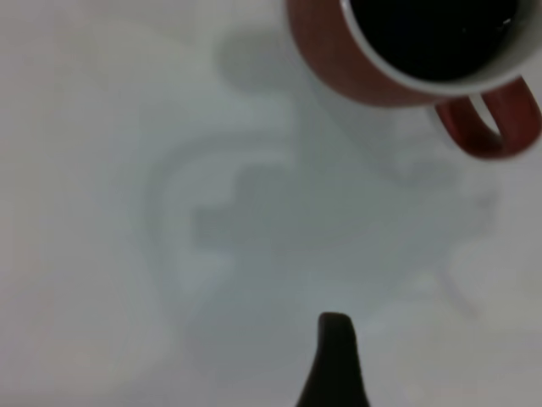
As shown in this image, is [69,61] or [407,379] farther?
[407,379]

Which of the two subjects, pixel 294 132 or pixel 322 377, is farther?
pixel 294 132

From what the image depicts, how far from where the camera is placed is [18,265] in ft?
0.902

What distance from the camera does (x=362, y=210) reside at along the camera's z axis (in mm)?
287

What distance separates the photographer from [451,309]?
12.06 inches

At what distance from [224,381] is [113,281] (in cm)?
8.7

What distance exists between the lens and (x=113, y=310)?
0.286m

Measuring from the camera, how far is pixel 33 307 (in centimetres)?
28.1

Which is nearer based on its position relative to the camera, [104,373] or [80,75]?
[80,75]

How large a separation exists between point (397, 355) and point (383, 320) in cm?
2.5

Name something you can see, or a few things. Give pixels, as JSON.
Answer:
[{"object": "cup", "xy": [340, 59]}]

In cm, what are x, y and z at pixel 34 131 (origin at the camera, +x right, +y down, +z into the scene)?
(-11.6, -3.9, 26.1)

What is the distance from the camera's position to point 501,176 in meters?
0.291

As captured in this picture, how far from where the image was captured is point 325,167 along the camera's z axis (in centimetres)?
28.0

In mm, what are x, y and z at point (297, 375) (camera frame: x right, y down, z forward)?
(18, 99, 306)

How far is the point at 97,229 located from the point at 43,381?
9.5cm

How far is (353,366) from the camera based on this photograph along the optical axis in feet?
0.331

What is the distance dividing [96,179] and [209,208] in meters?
0.060
